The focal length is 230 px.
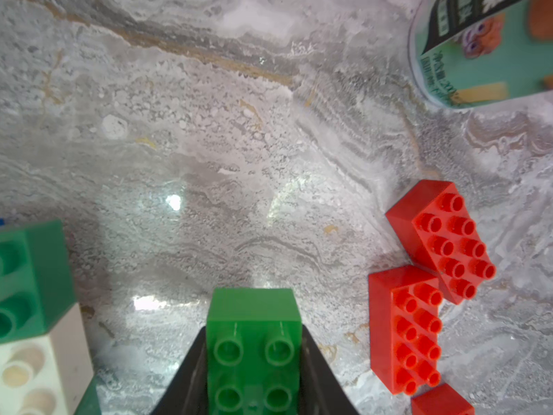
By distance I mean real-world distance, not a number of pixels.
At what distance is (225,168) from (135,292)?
7.3cm

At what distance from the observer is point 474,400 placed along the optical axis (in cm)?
20.1

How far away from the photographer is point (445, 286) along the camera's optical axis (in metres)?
0.15

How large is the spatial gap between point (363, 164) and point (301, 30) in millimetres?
73

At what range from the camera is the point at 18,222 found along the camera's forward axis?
9.1cm

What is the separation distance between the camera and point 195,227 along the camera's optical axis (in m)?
0.12

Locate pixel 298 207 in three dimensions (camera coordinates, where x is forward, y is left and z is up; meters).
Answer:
(0.130, -0.011, 0.000)

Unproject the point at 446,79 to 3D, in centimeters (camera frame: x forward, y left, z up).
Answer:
(12.4, -8.4, 6.0)

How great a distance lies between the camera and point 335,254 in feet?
0.47

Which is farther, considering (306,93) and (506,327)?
(506,327)

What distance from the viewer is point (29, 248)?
0.06 meters

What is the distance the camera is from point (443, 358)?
18.4 centimetres

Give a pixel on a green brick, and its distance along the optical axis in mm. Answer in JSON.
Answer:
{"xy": [253, 312], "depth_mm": 81}

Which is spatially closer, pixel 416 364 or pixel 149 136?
pixel 149 136

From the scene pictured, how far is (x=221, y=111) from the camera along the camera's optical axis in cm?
11.0

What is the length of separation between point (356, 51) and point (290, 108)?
0.150 ft

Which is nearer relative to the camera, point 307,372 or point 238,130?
point 307,372

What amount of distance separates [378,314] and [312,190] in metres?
0.08
